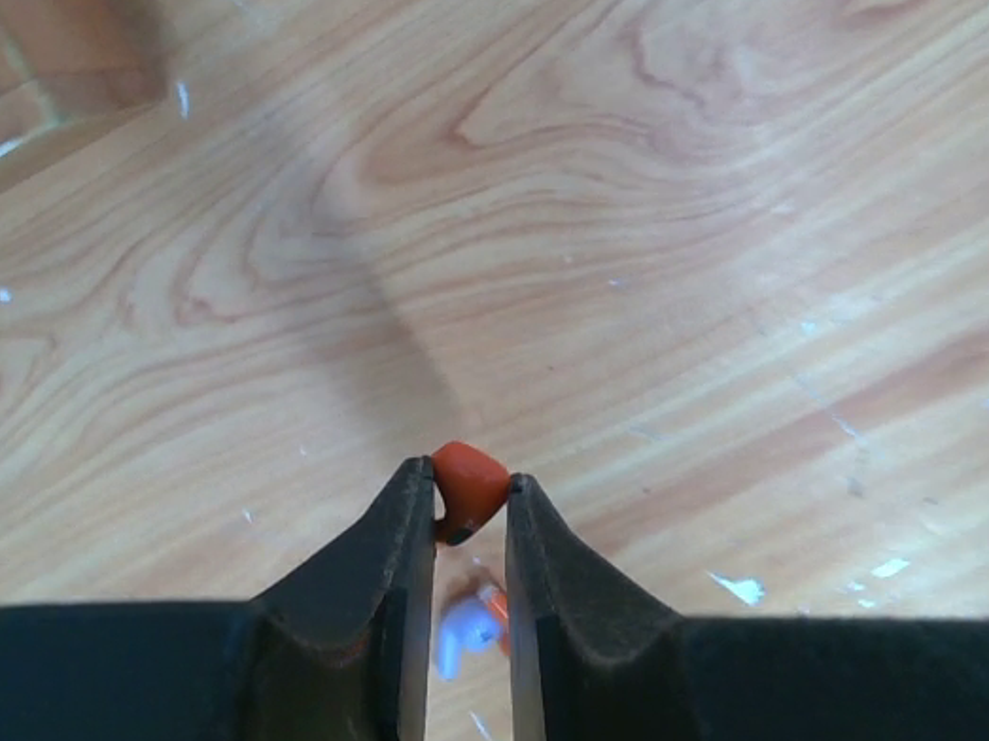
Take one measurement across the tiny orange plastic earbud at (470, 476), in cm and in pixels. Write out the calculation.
Actual size ≈ 1.7 cm
Endpoints: (469, 444), (474, 534)
Size in the image = √((474 − 469)² + (534 − 444)²) = 90 px
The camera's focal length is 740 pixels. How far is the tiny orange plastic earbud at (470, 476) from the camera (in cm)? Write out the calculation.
Distance = focal length × actual size / size in the image = 740 × 1.7 / 90 = 14.0 cm
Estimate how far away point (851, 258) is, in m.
0.17
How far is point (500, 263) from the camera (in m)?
0.17
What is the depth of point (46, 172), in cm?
15.9
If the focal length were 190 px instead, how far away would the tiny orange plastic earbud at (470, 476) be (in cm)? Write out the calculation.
Distance = focal length × actual size / size in the image = 190 × 1.7 / 90 = 3.6 cm
